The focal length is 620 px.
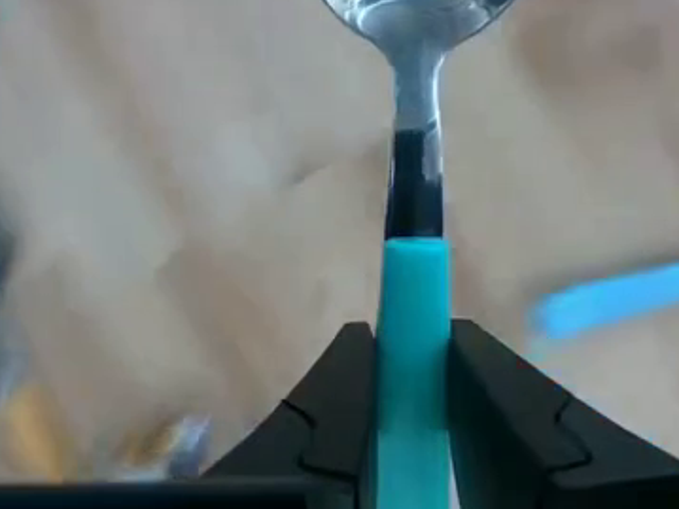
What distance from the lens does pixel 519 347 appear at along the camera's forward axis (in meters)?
0.220

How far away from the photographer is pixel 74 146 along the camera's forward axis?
0.728ft

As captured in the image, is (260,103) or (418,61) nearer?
(418,61)

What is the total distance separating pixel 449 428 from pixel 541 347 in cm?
13.8

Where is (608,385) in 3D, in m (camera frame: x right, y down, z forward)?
(0.097, 0.047, 0.219)

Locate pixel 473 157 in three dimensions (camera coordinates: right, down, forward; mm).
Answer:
(46, -33, 210)

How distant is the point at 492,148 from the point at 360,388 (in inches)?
5.85

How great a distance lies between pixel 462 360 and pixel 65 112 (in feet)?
0.607

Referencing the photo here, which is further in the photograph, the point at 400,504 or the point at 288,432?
the point at 400,504

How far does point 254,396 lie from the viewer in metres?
0.232

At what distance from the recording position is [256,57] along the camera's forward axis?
0.694 feet

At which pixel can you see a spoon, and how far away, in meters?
(418, 29), 0.099 meters

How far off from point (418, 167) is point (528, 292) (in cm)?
13.2

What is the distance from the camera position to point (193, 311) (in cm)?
22.8

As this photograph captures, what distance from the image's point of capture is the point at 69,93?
0.219 meters

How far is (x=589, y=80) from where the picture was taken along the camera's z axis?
203 millimetres

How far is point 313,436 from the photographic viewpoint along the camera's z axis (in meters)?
0.067

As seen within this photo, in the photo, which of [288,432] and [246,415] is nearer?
[288,432]
